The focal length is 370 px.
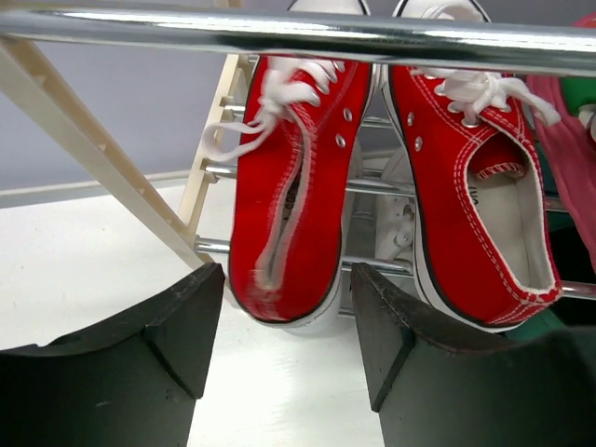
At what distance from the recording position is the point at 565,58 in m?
0.078

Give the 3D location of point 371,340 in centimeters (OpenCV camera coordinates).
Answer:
(2.1, 3.3, 10.8)

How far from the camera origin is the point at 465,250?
167 millimetres

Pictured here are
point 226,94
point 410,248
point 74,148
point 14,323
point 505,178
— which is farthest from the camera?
point 14,323

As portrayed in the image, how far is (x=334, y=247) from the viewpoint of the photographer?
184mm

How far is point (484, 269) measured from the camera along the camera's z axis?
15.6 centimetres

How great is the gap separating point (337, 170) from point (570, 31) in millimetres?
119

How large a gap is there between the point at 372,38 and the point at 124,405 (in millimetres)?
91

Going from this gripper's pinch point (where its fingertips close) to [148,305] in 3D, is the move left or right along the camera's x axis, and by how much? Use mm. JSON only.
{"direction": "left", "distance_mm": 35}

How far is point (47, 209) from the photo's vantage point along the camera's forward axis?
0.464m

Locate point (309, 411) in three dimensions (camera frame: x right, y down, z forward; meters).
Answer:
(0.009, 0.181, 0.361)

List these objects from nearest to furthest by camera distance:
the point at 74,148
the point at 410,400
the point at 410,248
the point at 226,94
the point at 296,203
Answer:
the point at 410,400, the point at 74,148, the point at 296,203, the point at 226,94, the point at 410,248

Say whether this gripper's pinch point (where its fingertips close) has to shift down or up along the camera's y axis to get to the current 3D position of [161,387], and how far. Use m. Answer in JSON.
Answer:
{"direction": "down", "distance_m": 0.021}

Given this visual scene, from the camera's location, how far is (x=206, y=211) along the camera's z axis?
45.4 centimetres

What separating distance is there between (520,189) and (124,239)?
1.366 feet

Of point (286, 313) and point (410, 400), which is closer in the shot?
point (410, 400)

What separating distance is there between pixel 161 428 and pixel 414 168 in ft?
0.592

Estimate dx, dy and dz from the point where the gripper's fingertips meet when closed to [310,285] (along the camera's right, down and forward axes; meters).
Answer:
(0.011, 0.011, 0.026)

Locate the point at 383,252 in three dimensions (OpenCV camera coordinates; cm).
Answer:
(7.2, 2.1, 32.0)

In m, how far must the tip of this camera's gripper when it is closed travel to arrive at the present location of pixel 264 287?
0.026

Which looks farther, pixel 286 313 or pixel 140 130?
pixel 140 130

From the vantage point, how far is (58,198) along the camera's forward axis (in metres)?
0.473

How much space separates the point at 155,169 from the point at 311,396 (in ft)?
1.095

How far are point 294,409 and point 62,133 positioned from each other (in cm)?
32.7

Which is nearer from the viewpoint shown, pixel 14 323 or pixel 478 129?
pixel 478 129

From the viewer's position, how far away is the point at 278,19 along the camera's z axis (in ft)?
0.267

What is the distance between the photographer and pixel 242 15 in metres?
0.082
